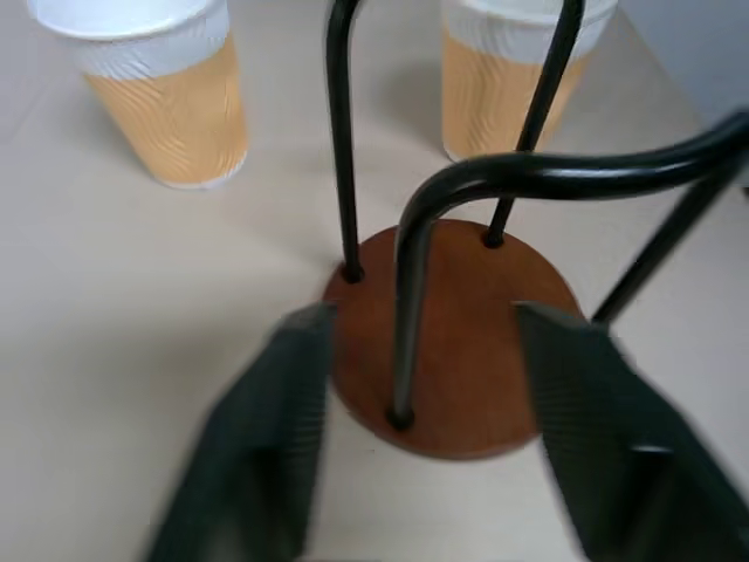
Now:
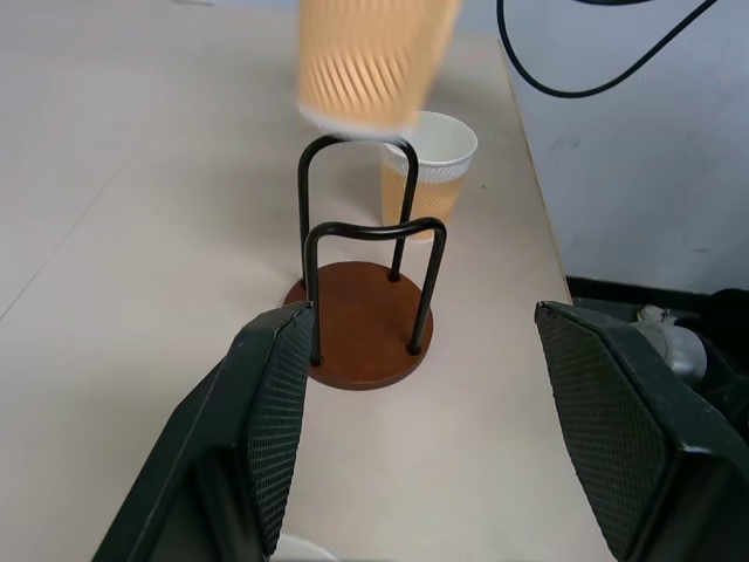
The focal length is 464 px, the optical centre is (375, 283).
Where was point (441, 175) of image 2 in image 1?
hidden
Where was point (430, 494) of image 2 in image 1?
out of view
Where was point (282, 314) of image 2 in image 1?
on the gripper
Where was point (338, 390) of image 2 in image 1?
[444, 463]
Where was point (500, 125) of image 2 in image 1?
out of view
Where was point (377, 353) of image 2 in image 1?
[499, 385]
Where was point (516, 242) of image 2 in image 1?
hidden
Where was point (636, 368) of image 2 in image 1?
on the gripper
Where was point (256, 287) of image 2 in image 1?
[267, 289]
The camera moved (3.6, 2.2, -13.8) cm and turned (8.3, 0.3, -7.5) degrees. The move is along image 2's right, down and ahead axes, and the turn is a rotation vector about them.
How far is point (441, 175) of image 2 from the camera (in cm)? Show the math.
Same point in image 1: hidden, so can't triangulate
Depth by eye ≈ 32.2 cm
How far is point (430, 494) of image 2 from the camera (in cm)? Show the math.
Same point in image 1: out of view, so can't triangulate
Depth by eye ≈ 25.3 cm
